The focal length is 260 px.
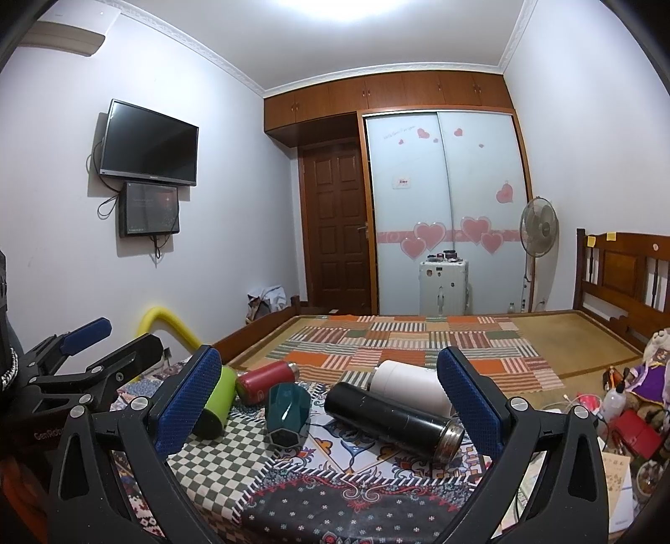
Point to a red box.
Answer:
(637, 431)

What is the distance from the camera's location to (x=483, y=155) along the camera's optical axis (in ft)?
5.858

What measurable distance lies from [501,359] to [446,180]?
167.8cm

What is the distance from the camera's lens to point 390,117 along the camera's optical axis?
2.009m

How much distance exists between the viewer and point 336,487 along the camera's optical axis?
229 millimetres

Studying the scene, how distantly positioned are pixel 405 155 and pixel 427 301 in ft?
4.197

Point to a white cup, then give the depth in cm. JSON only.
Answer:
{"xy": [411, 383], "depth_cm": 33.9}

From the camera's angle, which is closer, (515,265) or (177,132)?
(177,132)

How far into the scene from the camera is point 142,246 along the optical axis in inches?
45.43

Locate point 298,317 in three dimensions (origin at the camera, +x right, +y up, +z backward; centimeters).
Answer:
(-18.1, -24.7, -159.7)

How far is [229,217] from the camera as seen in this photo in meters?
1.921

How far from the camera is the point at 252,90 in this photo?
207.0 cm

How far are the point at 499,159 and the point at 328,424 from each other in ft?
7.921

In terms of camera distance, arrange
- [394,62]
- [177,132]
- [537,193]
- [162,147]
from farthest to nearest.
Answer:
[394,62]
[537,193]
[177,132]
[162,147]

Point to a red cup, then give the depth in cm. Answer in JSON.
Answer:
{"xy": [262, 381], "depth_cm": 43.0}

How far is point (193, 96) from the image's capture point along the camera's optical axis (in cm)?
136.0

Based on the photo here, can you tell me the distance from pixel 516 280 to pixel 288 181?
105.17 inches

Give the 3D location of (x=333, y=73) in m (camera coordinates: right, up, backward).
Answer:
(0.066, 2.043, -1.996)

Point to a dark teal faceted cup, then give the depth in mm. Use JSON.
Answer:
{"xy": [287, 414], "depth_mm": 315}

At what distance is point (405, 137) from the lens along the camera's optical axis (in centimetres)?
200.5

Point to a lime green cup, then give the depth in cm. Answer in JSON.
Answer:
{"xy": [216, 404], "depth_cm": 33.8}

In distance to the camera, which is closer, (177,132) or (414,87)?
(177,132)

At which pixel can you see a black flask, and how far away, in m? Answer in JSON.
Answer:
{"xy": [394, 414], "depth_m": 0.291}
